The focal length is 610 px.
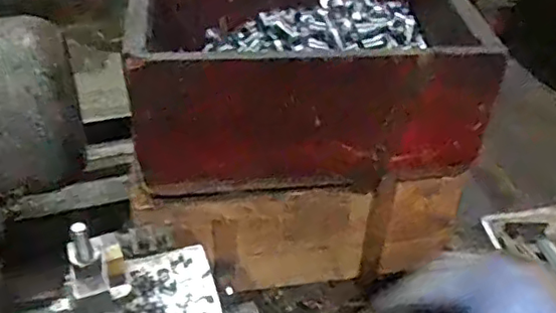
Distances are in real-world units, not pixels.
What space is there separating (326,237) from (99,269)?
30.1 centimetres

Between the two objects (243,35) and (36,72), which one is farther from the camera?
(243,35)

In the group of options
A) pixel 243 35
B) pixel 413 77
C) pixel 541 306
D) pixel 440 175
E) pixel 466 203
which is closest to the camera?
pixel 541 306

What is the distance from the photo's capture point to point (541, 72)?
2.582m

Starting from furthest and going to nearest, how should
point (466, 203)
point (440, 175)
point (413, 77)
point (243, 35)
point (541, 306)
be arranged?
1. point (466, 203)
2. point (243, 35)
3. point (440, 175)
4. point (413, 77)
5. point (541, 306)

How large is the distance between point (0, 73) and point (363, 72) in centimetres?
34.8

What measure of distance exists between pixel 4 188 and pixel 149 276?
0.759 ft

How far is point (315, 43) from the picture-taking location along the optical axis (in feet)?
2.152

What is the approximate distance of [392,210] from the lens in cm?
67.3

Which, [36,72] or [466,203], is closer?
[36,72]

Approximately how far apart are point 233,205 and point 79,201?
1.129 feet

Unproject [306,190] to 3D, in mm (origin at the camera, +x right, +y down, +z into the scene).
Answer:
(30, 36, 641)

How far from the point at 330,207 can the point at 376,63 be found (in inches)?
7.44

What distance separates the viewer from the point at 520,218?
2.576ft

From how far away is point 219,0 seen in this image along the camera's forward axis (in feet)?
2.414

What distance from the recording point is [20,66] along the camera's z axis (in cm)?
59.9

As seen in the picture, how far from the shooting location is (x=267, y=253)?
697 mm

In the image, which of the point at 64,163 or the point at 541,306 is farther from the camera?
the point at 64,163

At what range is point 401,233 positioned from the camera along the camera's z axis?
700mm

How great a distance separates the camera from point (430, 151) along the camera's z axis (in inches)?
24.68

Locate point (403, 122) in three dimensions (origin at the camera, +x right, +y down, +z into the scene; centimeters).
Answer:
(12.2, -3.3, 59.1)

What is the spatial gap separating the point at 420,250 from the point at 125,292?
374mm

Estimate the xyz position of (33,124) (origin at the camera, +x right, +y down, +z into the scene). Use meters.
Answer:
(-0.243, -0.032, 0.618)
